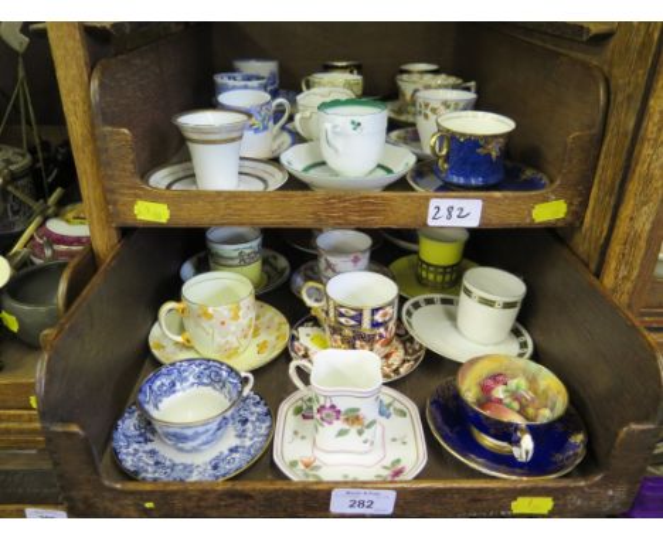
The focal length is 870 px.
Q1. need distance the yellow floral saucer at x=247, y=359 to the cobalt blue cup at x=510, y=404
(in mm) Number only.
A1. 223

Q2. length the fruit painted saucer at x=496, y=463 please
(in mm) Number only.
A2. 120

Q3. Looking at this picture, how long is the white saucer at x=350, y=466, in mm? Number only.
A3. 114

Q4. I need the length of the yellow floral saucer at x=247, y=359. (in mm) Number only.
A4. 120

Q5. The floral saucer at x=200, y=463 — how long is it, in mm? Number only.
A5. 117

